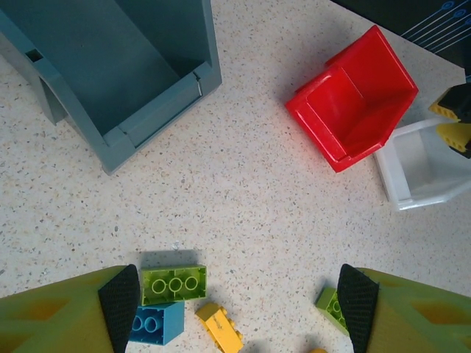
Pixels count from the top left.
Which object is more distant from the gripper's fingertips, the red bin near (x=349, y=109) or the green lego near (x=169, y=284)?
Options: the green lego | the red bin
Answer: the red bin
Is it more than 8.5 centimetres in a straight line from the gripper's fingertips to the blue brick near (x=157, y=323)?
Options: Yes | No
Answer: Yes
